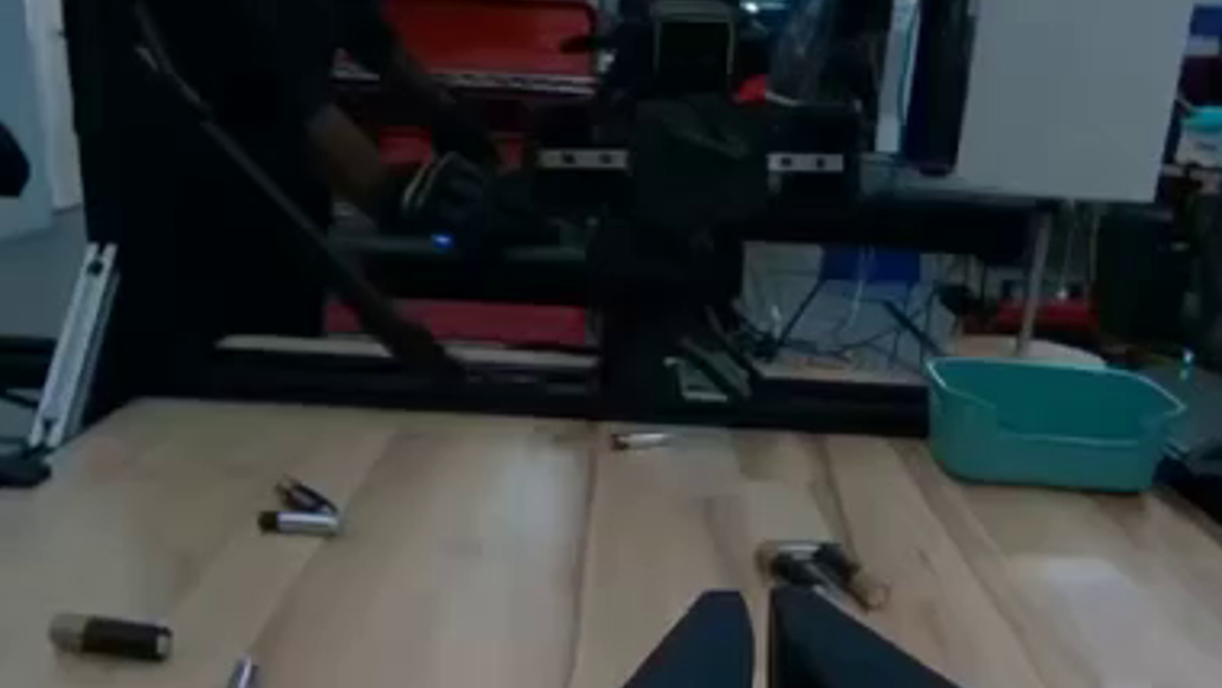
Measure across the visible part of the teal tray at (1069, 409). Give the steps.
Actual size ≈ 14.8 cm
Edge pixels: (930, 415), (1167, 433)
Size in pixels = sqrt((1167 - 930)^2 + (433 - 415)^2) = 238 px
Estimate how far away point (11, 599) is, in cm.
46.7
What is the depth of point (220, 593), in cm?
48.5
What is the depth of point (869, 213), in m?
1.01
